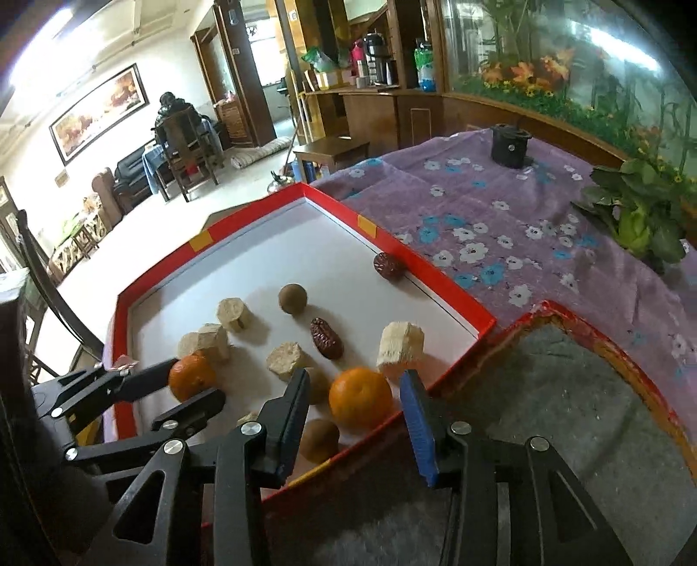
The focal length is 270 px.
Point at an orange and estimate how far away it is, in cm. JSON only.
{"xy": [361, 402], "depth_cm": 13.2}
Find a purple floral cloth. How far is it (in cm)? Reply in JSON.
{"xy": [502, 230], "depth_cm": 23.3}
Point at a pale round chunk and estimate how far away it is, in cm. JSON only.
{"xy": [233, 313], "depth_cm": 18.8}
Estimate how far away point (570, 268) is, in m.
0.190
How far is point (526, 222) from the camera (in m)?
0.238
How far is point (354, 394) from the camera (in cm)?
13.4
